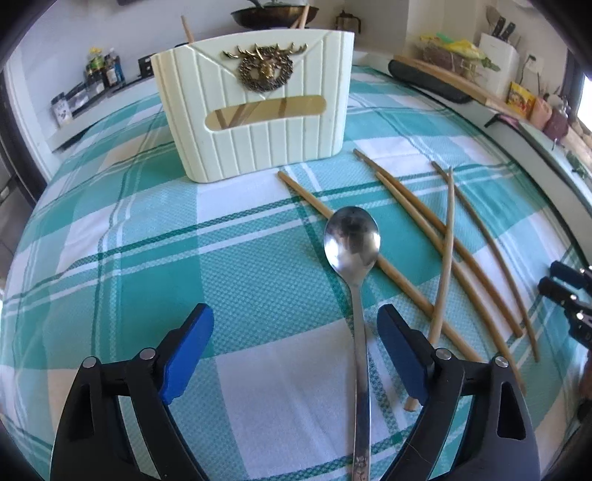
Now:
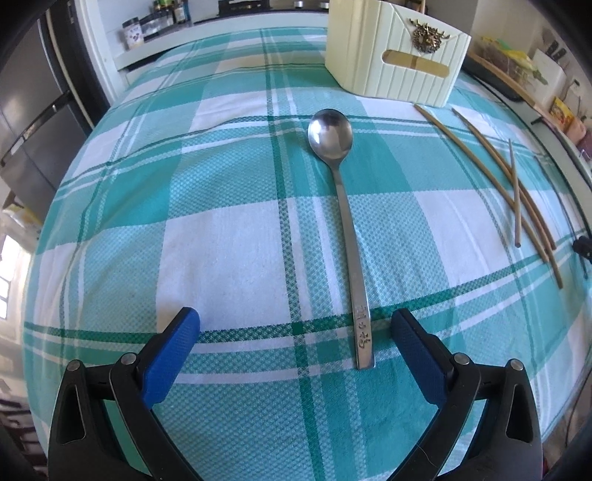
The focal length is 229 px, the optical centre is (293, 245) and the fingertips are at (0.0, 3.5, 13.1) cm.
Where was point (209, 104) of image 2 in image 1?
[75, 230]
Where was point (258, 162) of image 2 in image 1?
[83, 322]
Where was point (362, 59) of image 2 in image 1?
[182, 135]
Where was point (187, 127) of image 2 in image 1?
[56, 265]
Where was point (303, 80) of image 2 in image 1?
[152, 177]
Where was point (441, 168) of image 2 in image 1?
[282, 294]
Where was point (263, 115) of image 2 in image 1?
[96, 252]
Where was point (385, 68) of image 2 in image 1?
[218, 138]
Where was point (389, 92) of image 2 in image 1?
[239, 166]
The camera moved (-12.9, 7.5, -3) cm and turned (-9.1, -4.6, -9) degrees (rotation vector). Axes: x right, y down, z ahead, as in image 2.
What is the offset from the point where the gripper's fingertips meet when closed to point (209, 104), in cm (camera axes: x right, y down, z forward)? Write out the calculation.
In image 1: (75, 230)
Lens distortion: too large to triangulate
Depth ≈ 20.3 cm
Right of the camera ≈ -9.2 cm
Down from the camera ≈ -15.3 cm
From the fingertips = (right, down, depth) − fingertips = (-9.2, -15.3, 20.3) − (0.0, 3.5, 13.1) = (-9.2, -18.8, 7.2) cm
Would closing now pinch that exact spot? no
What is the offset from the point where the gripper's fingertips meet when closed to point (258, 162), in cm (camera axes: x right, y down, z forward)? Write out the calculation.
In image 1: (83, 322)
Lens distortion: too large to triangulate
Depth ≈ 15.9 cm
Right of the camera ≈ -2.6 cm
Down from the camera ≈ -6.1 cm
From the fingertips = (right, down, depth) − fingertips = (-2.6, -6.1, 15.9) − (0.0, 3.5, 13.1) = (-2.6, -9.6, 2.8) cm
Would closing now pinch that exact spot? no
